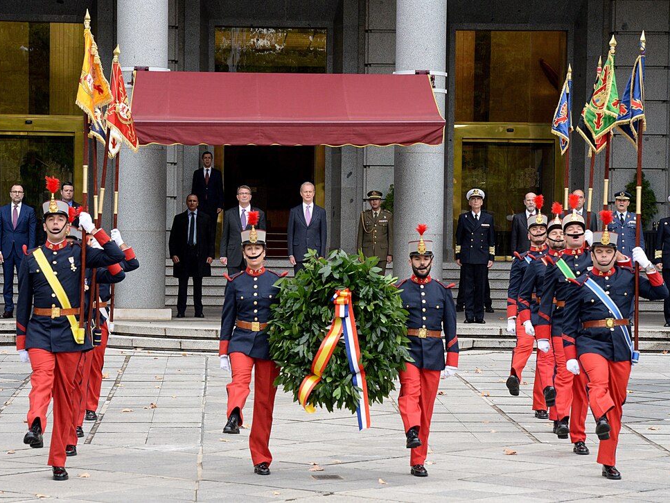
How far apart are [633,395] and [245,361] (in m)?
5.78

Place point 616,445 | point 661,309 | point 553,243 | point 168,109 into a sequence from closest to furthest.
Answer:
point 616,445 → point 553,243 → point 168,109 → point 661,309

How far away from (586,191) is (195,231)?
27.0 ft

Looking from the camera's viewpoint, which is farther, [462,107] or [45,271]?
[462,107]

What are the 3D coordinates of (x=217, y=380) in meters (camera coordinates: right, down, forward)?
(-1.40, 1.54, 13.78)

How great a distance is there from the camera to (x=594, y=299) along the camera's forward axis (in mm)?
9323

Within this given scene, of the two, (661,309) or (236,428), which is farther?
(661,309)

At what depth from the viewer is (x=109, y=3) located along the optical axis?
22.6 meters

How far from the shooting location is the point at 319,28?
2358 centimetres

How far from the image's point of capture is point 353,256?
8822 mm

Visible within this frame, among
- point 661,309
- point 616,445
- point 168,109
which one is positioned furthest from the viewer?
point 661,309

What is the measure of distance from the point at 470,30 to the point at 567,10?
198 centimetres

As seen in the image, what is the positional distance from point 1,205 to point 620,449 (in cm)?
1649

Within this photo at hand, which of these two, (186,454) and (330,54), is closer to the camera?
(186,454)

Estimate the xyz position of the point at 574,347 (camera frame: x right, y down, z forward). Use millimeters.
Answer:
(1930, 770, 9322)

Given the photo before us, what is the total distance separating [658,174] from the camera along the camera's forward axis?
74.2 ft

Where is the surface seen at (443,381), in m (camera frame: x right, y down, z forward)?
(1.31, 1.57, 14.02)

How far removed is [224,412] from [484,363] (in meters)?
5.17

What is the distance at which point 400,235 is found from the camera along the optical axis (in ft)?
59.2

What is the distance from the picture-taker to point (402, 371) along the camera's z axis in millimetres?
8888

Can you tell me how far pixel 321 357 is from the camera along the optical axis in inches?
332

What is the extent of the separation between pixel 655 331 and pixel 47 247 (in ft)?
36.0

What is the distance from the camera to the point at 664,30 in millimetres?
22886
